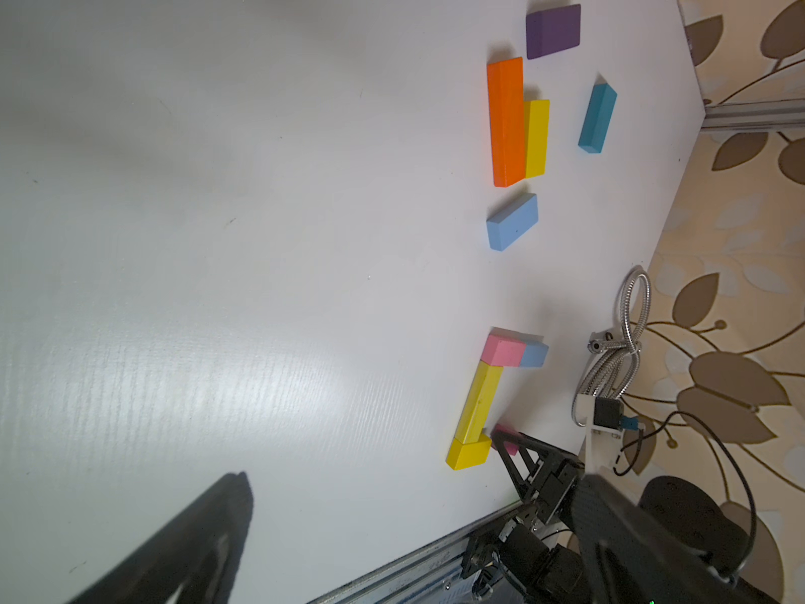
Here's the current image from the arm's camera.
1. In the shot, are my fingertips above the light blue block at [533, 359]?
No.
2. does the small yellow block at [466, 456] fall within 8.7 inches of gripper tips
No.
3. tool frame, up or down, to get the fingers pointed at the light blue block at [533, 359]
down
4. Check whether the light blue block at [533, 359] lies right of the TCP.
Yes.
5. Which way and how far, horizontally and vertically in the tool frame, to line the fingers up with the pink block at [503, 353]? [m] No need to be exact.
0.10 right and 0.13 down
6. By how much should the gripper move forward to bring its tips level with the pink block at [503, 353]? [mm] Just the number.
245
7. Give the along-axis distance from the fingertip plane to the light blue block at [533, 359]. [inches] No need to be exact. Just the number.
11
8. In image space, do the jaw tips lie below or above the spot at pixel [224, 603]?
Above.
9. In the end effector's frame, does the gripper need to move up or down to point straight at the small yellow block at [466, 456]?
down
